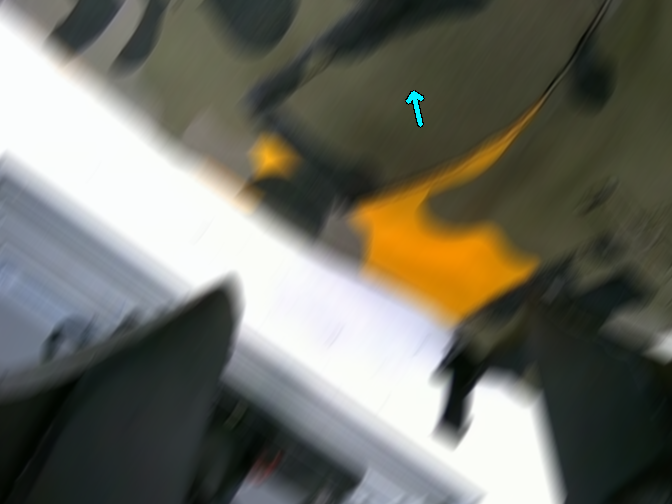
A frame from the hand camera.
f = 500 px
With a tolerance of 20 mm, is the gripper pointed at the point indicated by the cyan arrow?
No
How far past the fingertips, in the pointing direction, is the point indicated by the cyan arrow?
41 mm
